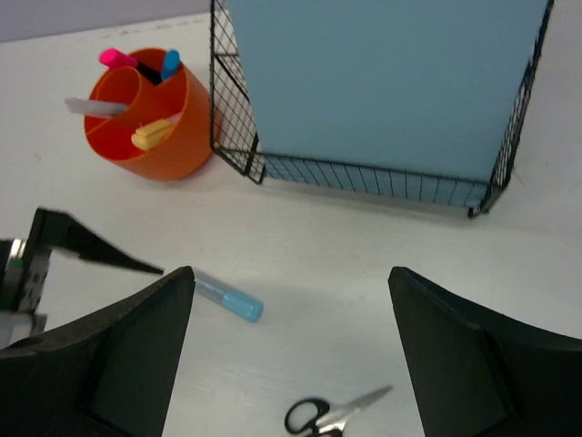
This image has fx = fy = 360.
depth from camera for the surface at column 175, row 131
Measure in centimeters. 39.1cm
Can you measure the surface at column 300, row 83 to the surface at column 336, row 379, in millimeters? 290mm
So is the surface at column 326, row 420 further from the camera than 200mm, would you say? yes
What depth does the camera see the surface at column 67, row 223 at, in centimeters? 22.1cm
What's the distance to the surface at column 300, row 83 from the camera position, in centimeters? 29.9cm
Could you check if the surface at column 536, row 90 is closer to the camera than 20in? yes
